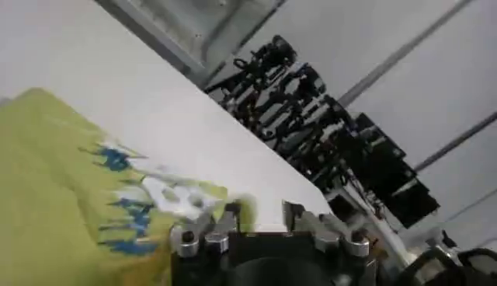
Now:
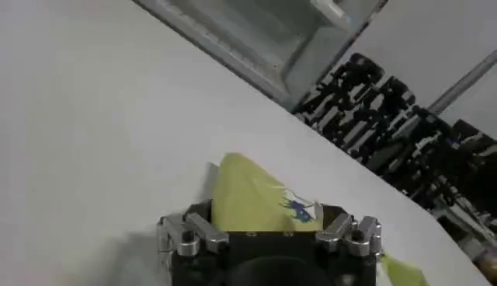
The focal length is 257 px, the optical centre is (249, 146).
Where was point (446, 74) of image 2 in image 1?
[355, 71]
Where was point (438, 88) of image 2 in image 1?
[348, 83]
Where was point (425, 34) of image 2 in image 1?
[341, 31]
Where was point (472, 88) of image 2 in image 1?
[373, 87]
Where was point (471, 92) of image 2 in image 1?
[372, 91]
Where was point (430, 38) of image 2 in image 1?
[345, 35]
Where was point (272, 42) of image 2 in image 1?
[195, 9]
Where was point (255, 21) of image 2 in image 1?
out of view
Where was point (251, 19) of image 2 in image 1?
out of view
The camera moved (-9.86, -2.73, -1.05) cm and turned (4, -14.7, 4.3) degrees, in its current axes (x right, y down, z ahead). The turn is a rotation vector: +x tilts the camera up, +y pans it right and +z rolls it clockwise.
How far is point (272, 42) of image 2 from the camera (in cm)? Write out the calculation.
In image 1: (195, 9)
Lens distortion: small
Corrected for the turn = (195, 9) rotated by (-4, 14.7, -4.3) degrees = (253, 36)
Parallax in x = 253 - 272 = -19 px
Pixels from centre = 253 - 249 = 4 px
Depth = (focal length * move right - pixels from centre * move ahead) / parallax = (257 * (-9.86) - 4 * (-1.05)) / (-19) = (-2534.02 - (-4.2)) / (-19) = -2529.82 / (-19) = 133.1 cm
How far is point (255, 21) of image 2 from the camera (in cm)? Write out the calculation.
In image 1: out of view, so can't triangulate
Depth by eye ~ 127.3 cm
